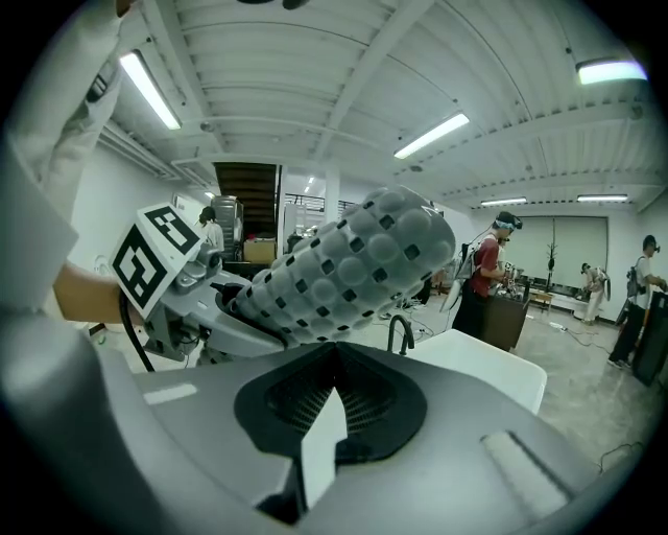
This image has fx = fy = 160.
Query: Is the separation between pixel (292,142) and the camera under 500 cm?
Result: Yes.
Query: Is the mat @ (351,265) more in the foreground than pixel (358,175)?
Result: Yes.
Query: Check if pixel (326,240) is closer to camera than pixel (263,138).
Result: Yes.
